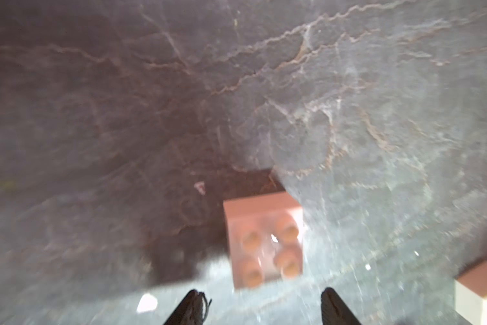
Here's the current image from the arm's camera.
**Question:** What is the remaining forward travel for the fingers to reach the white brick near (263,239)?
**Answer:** 0.6 cm

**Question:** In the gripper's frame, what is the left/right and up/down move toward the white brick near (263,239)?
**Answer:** right: 0.1 cm; up: 2.7 cm

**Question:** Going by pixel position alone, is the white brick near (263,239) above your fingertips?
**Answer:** yes

